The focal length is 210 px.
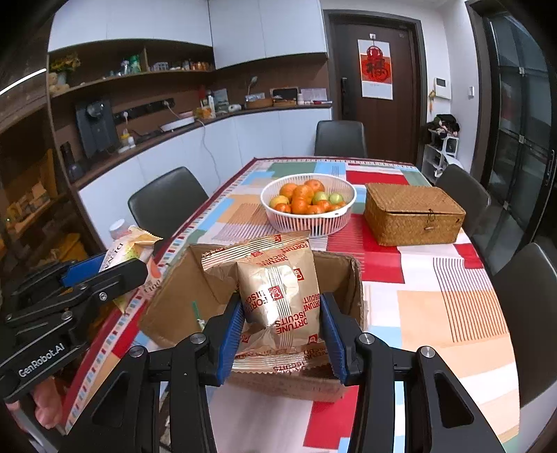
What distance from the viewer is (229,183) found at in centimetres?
87.8

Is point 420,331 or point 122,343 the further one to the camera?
point 122,343

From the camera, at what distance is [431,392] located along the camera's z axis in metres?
0.043

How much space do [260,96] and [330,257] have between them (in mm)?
2159

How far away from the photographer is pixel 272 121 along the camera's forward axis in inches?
68.11

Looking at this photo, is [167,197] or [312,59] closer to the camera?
[167,197]

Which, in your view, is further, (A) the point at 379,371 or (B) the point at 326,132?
(B) the point at 326,132

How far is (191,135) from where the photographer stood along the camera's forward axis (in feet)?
4.136

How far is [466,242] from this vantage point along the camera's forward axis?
1.423 ft

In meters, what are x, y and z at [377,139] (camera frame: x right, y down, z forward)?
(1.049, -1.101, 2.001)

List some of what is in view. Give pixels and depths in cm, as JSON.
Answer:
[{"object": "gold bag", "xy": [279, 300], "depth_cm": 10.4}]

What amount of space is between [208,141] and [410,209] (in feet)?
4.948

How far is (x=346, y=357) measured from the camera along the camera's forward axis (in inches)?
2.76

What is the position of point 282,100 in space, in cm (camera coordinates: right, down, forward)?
(1.1, -128.7, 168.9)

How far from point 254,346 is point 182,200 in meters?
0.920

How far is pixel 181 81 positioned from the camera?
1.464 metres

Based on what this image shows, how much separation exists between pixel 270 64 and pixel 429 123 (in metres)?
1.672

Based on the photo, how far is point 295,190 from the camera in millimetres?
601
